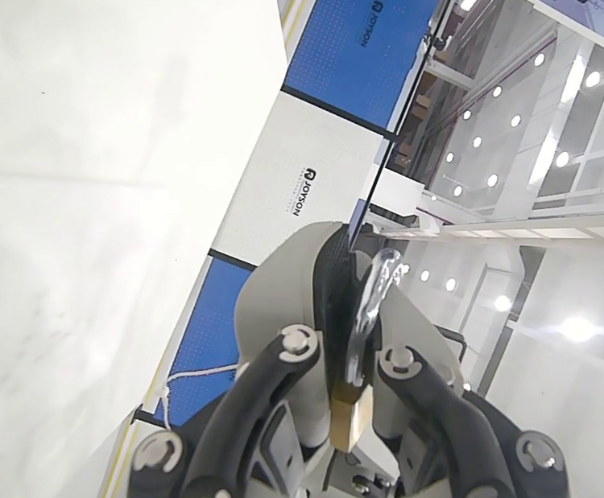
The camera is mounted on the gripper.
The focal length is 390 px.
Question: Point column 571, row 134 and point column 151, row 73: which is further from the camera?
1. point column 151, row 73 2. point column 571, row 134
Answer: 2

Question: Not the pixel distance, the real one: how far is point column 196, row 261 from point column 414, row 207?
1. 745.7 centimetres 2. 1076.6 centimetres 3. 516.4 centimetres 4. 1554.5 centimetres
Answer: 1

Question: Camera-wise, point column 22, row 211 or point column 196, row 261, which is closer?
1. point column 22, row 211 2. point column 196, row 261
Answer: 1

